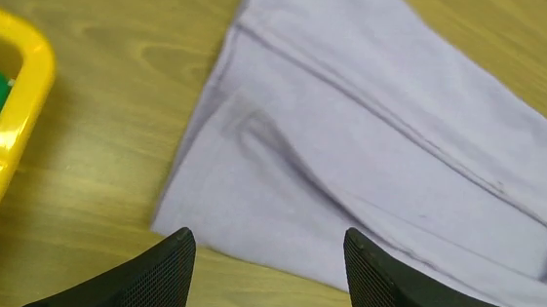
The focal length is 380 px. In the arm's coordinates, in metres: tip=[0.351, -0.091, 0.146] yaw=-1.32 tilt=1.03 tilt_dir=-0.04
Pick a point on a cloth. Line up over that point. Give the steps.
Cloth: pixel (340, 117)
Going straight down, the gripper lands at: (196, 231)
Offset right in the image ≈ 0.115 m
Offset up in the image ≈ 0.090 m
Image right, in the arm's axes = (cos(yaw), sin(yaw)) = (cos(-1.32), sin(-1.32)) = (0.248, -0.969)
Image up, in the arm's axes = (-sin(yaw), cos(yaw)) = (0.969, 0.248)
Move = offset right * image right + offset up * image up = 0.115 * (0.248, -0.969) + 0.090 * (0.969, 0.248) = (0.116, -0.089) m
Goal = tip + move = (0.351, -0.091) + (0.116, -0.089) = (0.467, -0.180) m
Length of the move = sqrt(0.116^2 + (-0.089)^2) = 0.146 m
Lined up to begin with (within 0.02 m)? 0.146 >= 0.02, so no
